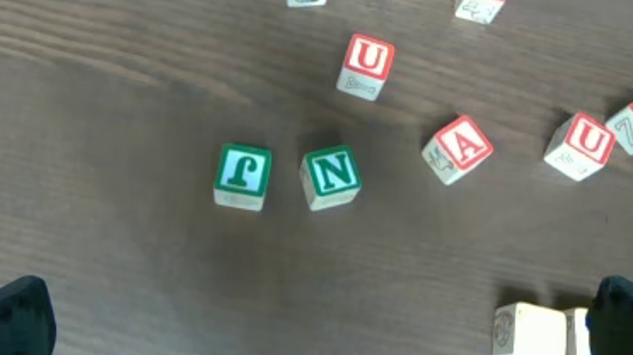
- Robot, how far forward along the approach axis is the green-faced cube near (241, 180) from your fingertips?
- 20.6cm
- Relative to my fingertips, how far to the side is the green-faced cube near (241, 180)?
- left 4.4cm
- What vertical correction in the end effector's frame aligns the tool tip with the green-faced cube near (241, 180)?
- down 10.7cm
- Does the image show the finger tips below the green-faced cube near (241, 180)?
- yes
